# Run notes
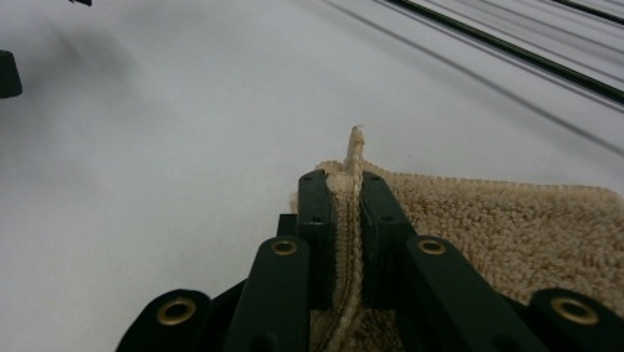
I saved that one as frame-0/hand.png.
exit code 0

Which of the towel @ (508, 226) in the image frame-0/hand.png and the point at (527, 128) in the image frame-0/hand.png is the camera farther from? point at (527, 128) in the image frame-0/hand.png
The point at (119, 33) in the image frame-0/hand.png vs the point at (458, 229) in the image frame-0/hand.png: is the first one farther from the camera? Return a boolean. True
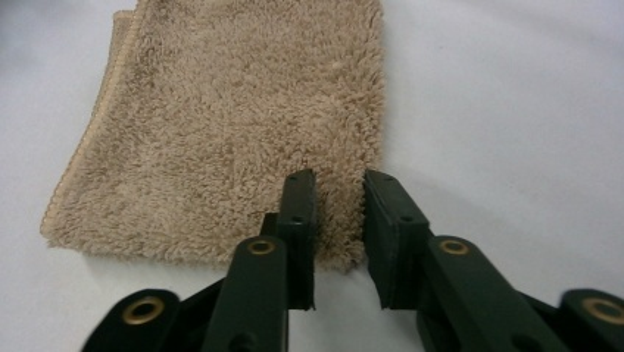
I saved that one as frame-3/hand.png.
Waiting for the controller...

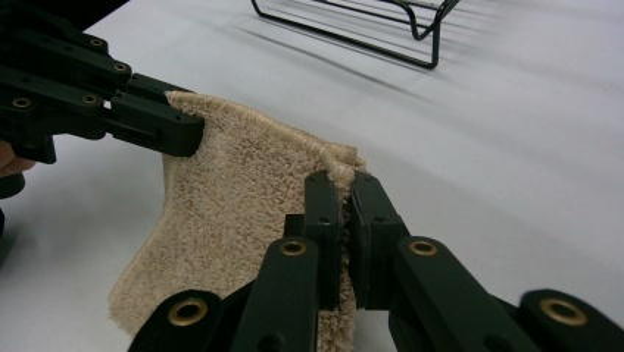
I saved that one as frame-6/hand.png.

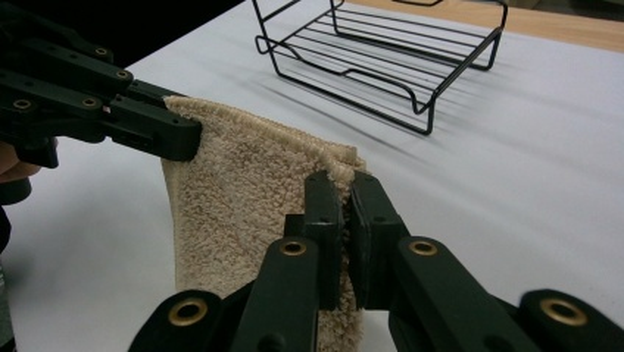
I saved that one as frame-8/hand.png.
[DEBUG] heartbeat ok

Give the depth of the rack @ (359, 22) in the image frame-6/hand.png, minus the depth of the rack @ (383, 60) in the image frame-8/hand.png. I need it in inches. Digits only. -3.1
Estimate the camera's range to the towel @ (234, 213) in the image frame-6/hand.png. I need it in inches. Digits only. 6.0
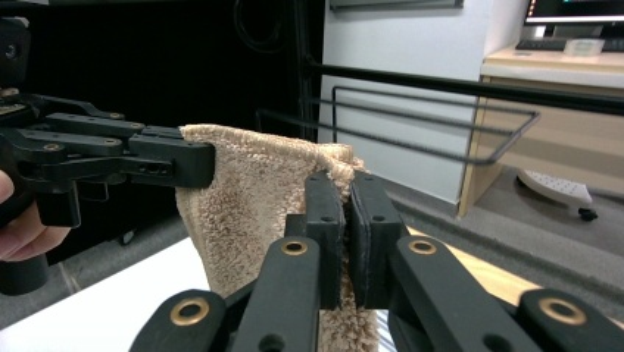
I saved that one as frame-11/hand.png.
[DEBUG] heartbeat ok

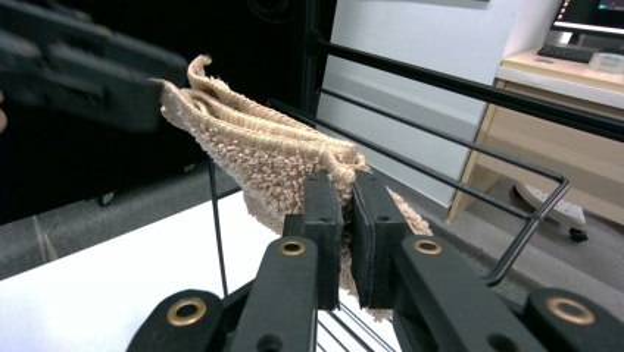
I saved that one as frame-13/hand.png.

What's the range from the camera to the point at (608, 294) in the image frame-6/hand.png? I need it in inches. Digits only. 5.1
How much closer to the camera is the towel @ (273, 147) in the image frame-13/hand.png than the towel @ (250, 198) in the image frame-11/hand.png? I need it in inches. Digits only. 1.1
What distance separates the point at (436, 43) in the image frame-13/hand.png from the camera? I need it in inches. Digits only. 48.7
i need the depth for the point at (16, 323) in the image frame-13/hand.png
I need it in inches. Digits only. 13.8
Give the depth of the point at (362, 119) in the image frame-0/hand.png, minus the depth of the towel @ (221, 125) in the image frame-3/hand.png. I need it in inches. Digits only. 1.4
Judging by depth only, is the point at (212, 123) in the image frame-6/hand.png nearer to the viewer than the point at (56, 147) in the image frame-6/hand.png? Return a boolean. True
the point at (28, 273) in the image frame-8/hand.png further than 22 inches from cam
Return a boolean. False
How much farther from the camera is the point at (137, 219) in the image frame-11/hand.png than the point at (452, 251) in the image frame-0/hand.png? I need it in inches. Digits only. 56.8
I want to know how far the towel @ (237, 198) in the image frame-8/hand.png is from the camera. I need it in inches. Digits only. 6.0
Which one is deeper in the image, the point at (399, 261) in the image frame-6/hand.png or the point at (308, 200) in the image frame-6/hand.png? point at (308, 200) in the image frame-6/hand.png
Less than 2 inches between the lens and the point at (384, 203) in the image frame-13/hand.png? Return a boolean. False
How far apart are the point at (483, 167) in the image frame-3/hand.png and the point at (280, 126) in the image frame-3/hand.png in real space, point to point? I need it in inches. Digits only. 2.9
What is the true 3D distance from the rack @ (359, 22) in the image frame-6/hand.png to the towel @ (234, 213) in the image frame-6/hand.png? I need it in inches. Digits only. 8.2
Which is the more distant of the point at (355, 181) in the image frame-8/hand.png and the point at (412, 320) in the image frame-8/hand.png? point at (355, 181) in the image frame-8/hand.png
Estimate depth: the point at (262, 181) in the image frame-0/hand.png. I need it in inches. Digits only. 5.9
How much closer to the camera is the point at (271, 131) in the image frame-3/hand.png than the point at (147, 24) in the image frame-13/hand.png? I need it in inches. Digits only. 38.5
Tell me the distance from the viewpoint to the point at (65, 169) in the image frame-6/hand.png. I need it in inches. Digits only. 10.7
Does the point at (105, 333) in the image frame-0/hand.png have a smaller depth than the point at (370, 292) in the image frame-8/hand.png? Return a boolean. False
